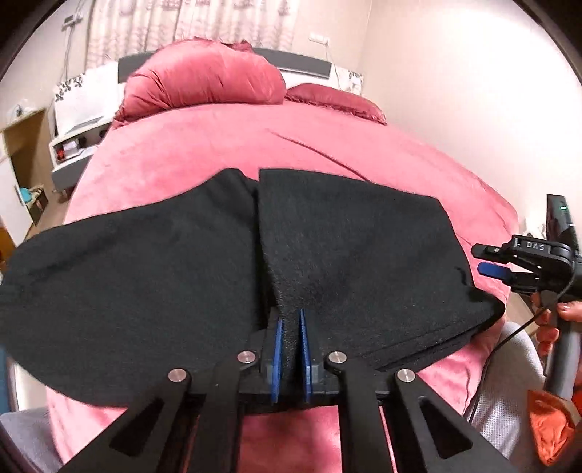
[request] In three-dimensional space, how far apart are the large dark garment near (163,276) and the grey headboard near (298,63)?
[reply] 2260 mm
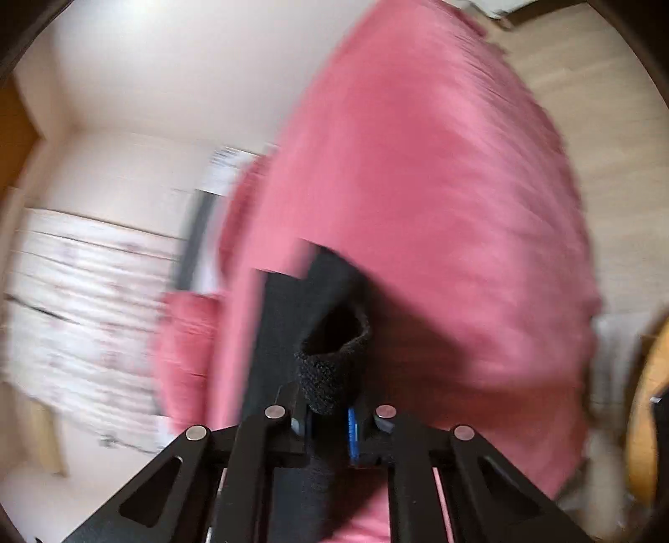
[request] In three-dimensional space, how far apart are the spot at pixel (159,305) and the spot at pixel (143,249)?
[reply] 494 mm
